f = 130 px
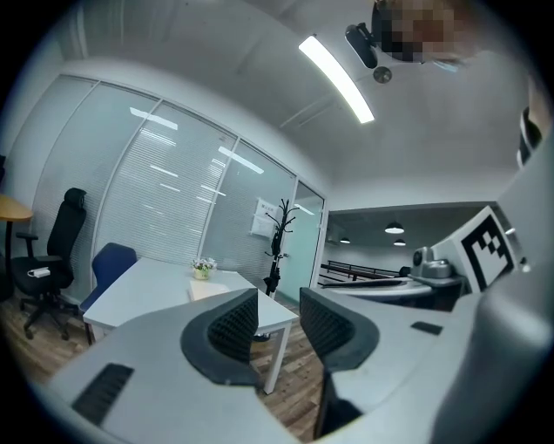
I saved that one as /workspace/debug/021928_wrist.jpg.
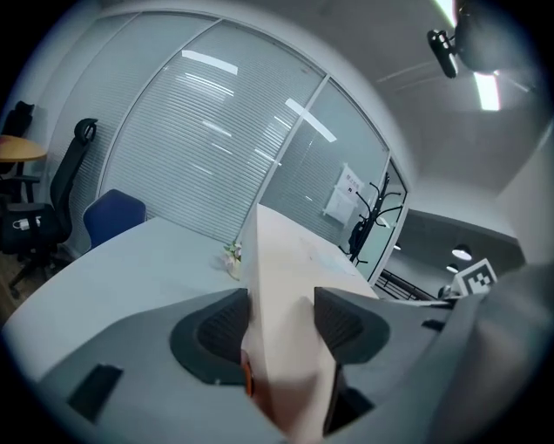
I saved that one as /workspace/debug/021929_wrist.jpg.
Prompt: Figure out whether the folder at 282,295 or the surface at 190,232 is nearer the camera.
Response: the folder at 282,295

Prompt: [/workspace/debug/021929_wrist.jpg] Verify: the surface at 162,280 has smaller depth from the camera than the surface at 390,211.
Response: yes

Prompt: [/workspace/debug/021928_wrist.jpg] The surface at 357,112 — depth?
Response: roughly 1.18m

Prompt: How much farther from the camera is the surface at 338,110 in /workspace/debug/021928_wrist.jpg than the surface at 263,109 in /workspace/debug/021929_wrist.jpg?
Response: 1.11m

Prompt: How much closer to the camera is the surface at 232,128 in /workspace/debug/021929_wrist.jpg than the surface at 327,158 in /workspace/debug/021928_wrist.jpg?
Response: 2.03m

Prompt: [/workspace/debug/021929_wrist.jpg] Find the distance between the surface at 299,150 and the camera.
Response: roughly 0.83m

